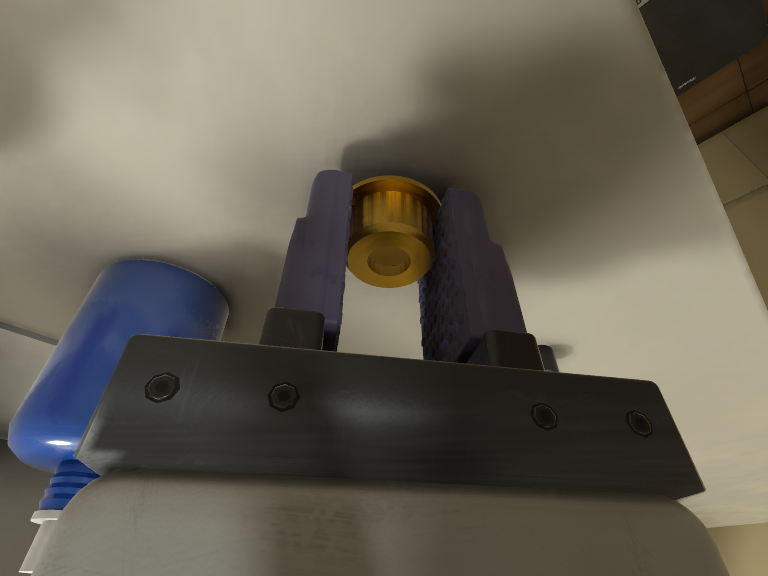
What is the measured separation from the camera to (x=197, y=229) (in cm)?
14.3

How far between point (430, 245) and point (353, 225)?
23mm

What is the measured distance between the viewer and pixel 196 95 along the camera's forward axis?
0.11 m

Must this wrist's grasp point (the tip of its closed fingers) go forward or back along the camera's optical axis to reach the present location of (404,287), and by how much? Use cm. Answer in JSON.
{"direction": "forward", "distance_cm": 3.8}

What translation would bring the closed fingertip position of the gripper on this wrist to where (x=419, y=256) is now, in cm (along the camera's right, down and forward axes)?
(0.9, 1.0, -1.1)

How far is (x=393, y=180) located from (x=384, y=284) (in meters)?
0.03

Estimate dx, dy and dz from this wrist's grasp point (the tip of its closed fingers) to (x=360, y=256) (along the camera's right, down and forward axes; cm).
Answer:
(-0.9, 1.0, -1.1)

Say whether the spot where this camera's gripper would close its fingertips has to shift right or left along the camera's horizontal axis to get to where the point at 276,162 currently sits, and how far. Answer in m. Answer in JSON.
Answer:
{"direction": "left", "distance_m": 0.034}

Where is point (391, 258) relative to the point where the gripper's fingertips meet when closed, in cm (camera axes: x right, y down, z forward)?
(0.1, 1.0, 0.5)

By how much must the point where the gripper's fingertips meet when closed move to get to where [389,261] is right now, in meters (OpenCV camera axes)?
(0.000, 0.011, 0.004)

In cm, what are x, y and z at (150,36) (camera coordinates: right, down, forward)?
(-5.6, -6.0, 9.5)

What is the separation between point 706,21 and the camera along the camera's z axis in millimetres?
799

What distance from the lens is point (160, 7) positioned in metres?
0.09

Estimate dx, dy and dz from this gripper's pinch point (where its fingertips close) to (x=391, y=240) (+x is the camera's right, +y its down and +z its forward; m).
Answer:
(0.000, 0.006, -0.016)

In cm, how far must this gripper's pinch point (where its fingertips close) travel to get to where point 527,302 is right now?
8.1

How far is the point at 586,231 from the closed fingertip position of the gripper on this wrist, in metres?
0.07

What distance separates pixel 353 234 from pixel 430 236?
2.3cm

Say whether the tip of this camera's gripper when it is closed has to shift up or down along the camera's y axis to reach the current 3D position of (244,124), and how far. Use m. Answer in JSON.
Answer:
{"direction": "up", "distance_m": 0.026}

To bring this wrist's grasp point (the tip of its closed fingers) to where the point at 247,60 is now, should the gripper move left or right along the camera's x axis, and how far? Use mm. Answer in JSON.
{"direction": "left", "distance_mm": 36}

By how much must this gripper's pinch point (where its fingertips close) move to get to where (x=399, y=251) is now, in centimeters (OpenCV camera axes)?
(0.4, 0.7, 0.6)
